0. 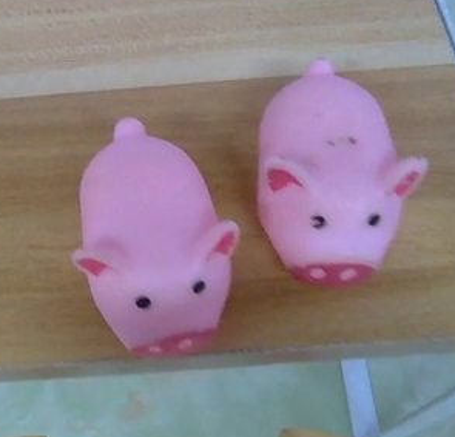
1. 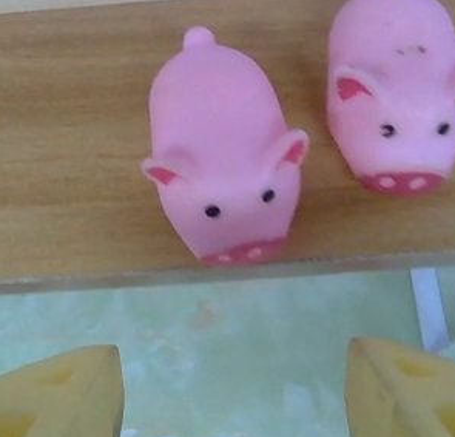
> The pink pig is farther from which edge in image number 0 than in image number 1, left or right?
right
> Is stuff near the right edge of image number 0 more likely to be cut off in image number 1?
yes
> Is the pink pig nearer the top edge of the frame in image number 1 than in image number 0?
yes
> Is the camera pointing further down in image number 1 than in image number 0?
yes
